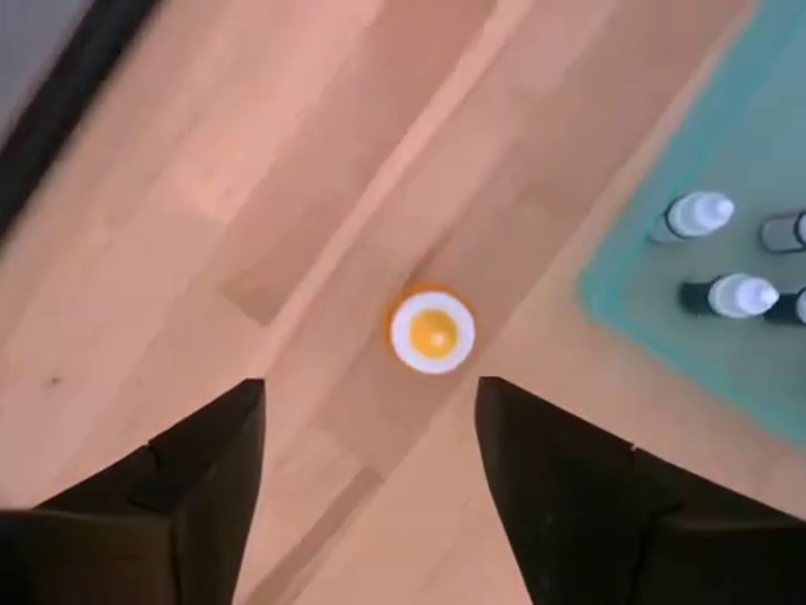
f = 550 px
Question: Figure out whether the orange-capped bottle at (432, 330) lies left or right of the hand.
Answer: right

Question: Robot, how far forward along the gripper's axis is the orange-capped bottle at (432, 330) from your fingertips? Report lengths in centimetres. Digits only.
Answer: 13.9

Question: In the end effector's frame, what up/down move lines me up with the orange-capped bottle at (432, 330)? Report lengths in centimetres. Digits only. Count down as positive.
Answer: 4.1

